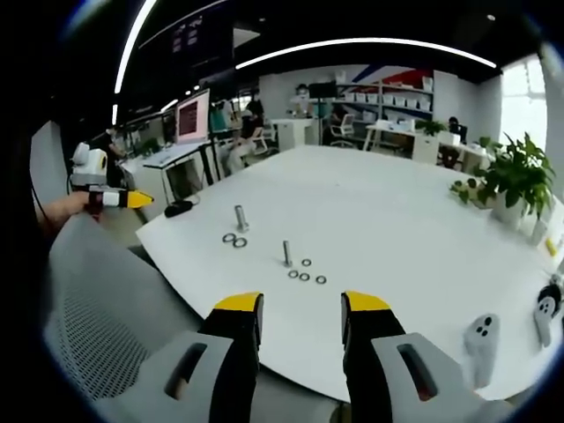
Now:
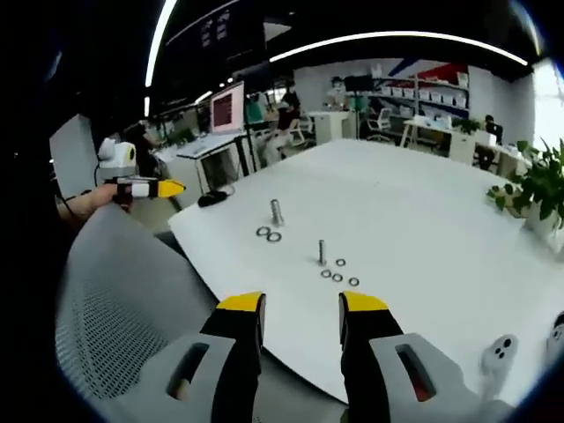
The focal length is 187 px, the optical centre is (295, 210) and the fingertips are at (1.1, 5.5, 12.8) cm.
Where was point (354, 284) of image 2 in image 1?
[322, 282]
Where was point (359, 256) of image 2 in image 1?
[324, 254]
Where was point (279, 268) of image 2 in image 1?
[247, 272]
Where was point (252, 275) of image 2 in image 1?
[222, 281]
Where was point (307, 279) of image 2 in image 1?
[275, 281]
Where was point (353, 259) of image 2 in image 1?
[319, 257]
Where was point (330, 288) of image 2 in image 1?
[299, 288]
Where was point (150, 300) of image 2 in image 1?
[126, 311]
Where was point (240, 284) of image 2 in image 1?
[211, 290]
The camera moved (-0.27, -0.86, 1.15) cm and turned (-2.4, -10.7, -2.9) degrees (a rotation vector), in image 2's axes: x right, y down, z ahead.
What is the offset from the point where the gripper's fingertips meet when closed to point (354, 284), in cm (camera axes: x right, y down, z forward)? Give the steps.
In image 1: (322, 282)
Lens distortion: small
Corrected for the turn = (322, 282) rotated by (2.4, 10.7, 2.9) degrees = (355, 278)
Parallax in y = 278 − 284 = -6 px, too small to triangulate
Depth ≈ 29.4 cm
Right of the camera ≈ 10.3 cm
Down from the camera ≈ 13.0 cm
Offset = (right, down, depth) − fingertips = (10.3, 13.0, 29.4) − (1.1, 5.5, 12.8) = (9.2, 7.5, 16.6) cm
If I closed now, would that point be between the fingertips? no
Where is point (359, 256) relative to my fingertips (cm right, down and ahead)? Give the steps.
In image 1: (324, 254)
Lens distortion: small
Corrected for the turn = (324, 254) rotated by (2.4, 10.7, 2.9) degrees = (359, 250)
Parallax in y = 250 − 256 = -6 px, too small to triangulate
Depth ≈ 34.8 cm
Right of the camera ≈ 12.7 cm
Down from the camera ≈ 9.1 cm
Offset = (right, down, depth) − fingertips = (12.7, 9.1, 34.8) − (1.1, 5.5, 12.8) = (11.6, 3.6, 22.0) cm
If I closed now, would that point be between the fingertips? no
